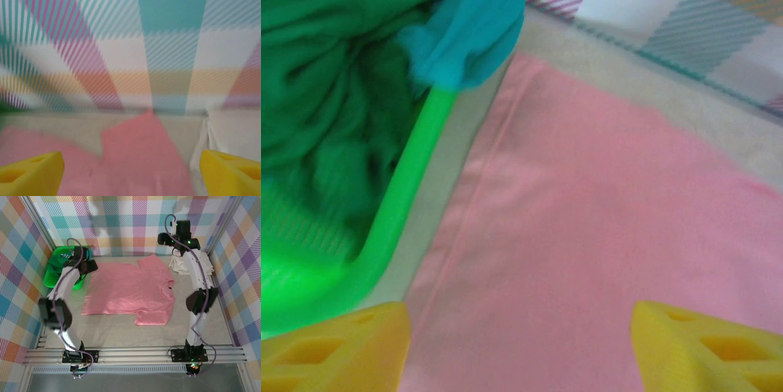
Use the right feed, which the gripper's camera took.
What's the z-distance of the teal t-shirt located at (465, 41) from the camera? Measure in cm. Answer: 20.3 centimeters, roughly.
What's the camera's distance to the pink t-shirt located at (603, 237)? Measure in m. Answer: About 0.311 meters from the camera.
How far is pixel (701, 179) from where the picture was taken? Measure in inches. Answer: It's roughly 13.6 inches from the lens.
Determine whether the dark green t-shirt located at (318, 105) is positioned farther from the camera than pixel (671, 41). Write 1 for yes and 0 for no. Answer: 0
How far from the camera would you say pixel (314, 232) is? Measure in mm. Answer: About 258 millimeters from the camera.
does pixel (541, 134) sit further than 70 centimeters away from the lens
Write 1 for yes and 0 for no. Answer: 0
